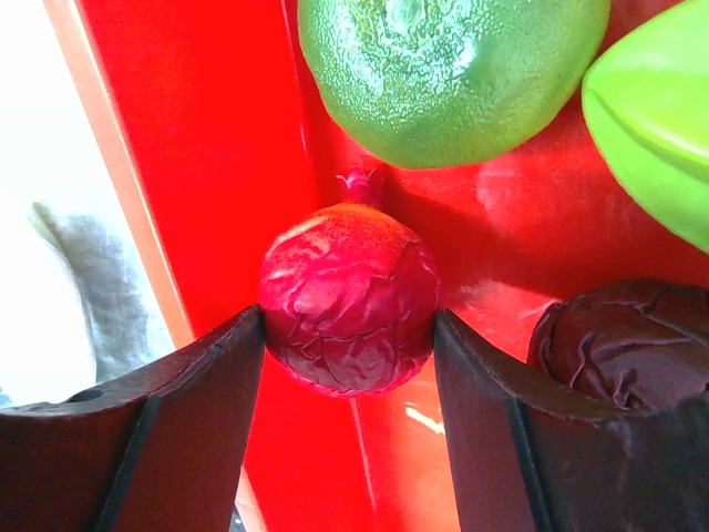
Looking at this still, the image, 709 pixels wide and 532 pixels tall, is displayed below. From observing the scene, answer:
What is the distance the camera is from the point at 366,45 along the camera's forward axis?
0.311 feet

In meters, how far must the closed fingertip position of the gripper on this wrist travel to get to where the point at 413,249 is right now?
0.034

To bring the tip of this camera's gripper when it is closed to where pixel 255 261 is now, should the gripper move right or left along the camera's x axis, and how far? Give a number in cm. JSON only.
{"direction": "left", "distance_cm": 3.3}

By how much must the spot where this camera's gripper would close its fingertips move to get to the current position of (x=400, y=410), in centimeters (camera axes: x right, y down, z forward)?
(2.4, 5.6, 7.2)

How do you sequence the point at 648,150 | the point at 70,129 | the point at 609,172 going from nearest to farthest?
the point at 648,150
the point at 609,172
the point at 70,129

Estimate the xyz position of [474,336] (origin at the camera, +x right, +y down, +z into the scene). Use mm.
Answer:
(29, 19, 114)

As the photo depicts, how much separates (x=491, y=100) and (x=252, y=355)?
0.306 ft

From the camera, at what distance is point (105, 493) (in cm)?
6.2

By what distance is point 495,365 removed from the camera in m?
0.093

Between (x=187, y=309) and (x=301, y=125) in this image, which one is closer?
(x=187, y=309)

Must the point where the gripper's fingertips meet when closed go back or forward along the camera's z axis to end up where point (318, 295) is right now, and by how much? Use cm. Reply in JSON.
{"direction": "back", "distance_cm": 2.4}

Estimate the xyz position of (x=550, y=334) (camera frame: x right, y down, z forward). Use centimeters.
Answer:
(5.5, 2.1, 12.8)

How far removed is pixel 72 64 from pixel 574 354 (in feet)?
0.487

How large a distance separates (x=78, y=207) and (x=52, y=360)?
9.5cm

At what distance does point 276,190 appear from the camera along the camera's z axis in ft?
0.528

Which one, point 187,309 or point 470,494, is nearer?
point 470,494

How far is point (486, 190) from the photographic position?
0.500 ft

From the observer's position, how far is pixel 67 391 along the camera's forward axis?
0.937 ft

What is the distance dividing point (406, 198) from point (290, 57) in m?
0.067

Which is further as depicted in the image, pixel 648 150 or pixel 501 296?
pixel 501 296

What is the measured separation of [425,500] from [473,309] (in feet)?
0.445

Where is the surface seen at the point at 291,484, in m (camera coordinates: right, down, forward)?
(-0.032, 0.099, 0.193)

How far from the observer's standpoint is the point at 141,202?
119 mm

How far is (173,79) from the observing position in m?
0.119

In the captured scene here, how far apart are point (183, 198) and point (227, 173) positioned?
0.061 ft

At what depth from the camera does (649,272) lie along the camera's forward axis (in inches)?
5.59

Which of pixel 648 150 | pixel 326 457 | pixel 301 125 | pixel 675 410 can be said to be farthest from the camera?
pixel 326 457
